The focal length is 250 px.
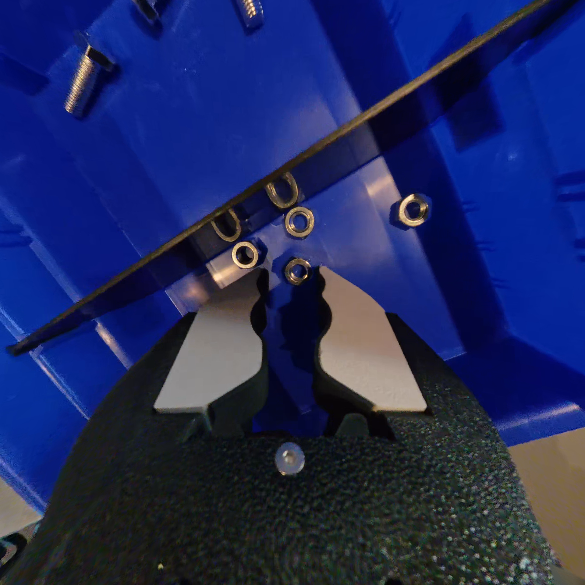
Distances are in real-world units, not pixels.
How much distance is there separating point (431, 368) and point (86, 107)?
21.3 cm

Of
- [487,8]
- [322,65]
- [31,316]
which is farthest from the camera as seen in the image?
[322,65]

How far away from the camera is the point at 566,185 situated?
7.9 centimetres

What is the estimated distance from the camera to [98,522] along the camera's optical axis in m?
0.041

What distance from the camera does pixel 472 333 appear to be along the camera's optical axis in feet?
0.491

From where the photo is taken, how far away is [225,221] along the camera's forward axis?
0.386ft

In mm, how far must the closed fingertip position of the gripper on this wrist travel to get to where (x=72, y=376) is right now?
111

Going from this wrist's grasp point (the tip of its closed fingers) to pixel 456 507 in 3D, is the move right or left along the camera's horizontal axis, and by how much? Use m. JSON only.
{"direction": "right", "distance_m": 0.029}

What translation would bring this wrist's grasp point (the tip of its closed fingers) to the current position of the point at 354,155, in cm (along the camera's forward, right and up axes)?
(-4.6, 2.5, 4.3)

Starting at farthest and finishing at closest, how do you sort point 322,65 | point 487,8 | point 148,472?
point 322,65 → point 487,8 → point 148,472

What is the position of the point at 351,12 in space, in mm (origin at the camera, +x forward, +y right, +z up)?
(114, 27, 130)

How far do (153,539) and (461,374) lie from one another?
159mm

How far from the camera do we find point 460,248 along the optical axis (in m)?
0.137

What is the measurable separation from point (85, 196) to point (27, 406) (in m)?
0.116

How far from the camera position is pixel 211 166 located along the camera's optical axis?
0.141m

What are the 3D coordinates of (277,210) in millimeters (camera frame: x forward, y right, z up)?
(141, -9, 47)

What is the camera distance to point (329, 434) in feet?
0.500

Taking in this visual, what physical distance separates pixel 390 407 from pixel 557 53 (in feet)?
0.339

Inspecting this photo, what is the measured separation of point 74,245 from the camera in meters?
0.128

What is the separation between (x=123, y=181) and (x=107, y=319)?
0.085m

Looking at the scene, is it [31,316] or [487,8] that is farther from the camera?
[31,316]

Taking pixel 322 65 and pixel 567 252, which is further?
pixel 322 65

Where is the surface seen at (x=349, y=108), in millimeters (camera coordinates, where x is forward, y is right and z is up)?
(125, 29, 94)

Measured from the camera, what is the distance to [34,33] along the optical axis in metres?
0.120

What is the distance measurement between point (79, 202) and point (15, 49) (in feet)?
0.240

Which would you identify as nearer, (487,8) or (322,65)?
(487,8)

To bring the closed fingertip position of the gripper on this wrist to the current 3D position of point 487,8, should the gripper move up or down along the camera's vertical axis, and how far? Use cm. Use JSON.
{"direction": "up", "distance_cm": 7.6}
